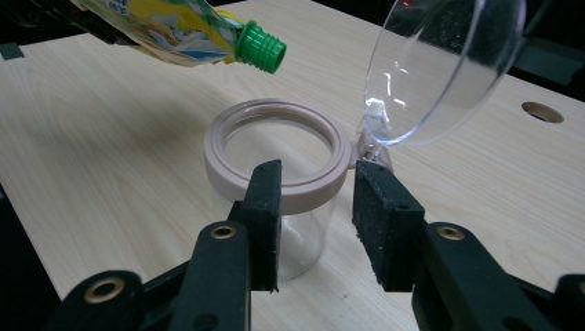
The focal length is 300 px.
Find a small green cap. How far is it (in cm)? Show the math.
Location: (261, 50)
Edges: (239, 37), (282, 59)
Size in the image = sqrt((282 - 239)^2 + (59 - 37)^2) = 48 px
Physical size: about 2.3 cm
Distance from the camera = focal length * physical size / size in the image = 300 * 2.3 / 48 = 14.4 cm
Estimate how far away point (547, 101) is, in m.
0.422
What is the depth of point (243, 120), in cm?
18.2
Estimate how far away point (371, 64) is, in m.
0.163
